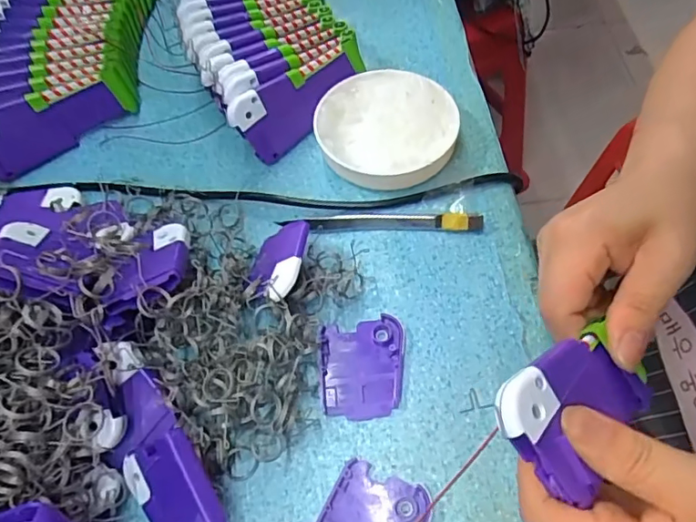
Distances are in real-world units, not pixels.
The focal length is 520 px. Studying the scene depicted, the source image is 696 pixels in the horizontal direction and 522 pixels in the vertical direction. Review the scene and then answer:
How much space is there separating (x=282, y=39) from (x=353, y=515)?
1.135 feet

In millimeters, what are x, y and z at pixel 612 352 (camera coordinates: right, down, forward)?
(119, 41, 225)

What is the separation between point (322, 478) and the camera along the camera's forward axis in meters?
0.301

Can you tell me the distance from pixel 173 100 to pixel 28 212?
0.134 m

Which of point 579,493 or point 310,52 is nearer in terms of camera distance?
point 579,493

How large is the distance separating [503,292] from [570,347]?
12.1cm

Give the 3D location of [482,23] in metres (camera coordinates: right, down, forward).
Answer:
(0.222, -0.390, 0.838)

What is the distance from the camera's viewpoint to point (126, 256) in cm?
31.9

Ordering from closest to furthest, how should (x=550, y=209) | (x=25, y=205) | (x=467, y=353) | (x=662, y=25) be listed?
(x=467, y=353) < (x=25, y=205) < (x=550, y=209) < (x=662, y=25)

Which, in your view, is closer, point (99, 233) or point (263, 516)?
point (263, 516)

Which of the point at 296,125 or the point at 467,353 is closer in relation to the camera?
the point at 467,353

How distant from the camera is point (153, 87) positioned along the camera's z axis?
1.488ft

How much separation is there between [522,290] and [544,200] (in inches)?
37.23

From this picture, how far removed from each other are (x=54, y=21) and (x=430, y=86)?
32.2 centimetres

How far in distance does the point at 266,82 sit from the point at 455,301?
0.211 m

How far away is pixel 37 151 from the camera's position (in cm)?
43.0

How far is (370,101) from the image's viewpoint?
0.417 meters

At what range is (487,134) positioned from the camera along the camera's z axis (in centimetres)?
40.6

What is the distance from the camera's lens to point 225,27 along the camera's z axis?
420mm

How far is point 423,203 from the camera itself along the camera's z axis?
377 mm

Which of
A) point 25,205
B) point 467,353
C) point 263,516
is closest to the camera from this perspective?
point 263,516

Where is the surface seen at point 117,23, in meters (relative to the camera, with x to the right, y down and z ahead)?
(-0.193, -0.202, 0.462)

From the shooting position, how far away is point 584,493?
0.191 meters
